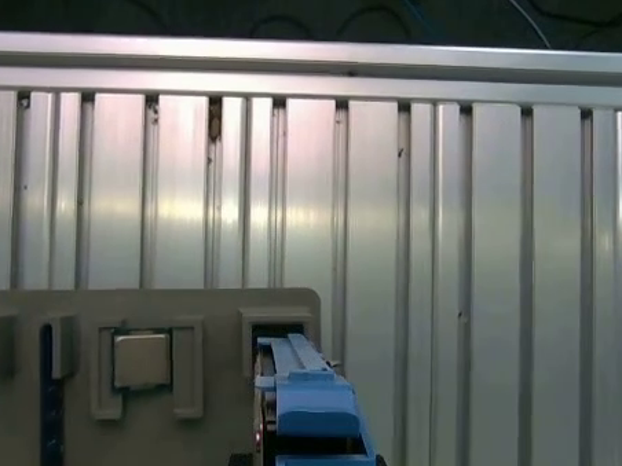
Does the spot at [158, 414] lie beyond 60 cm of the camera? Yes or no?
No

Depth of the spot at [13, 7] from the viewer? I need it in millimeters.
1171 mm

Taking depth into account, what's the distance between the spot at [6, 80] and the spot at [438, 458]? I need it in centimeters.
35.9 cm

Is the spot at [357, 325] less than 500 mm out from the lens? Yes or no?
Yes

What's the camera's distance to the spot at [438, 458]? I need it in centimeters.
33.8 cm

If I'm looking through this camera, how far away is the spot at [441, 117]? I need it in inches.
14.2 in

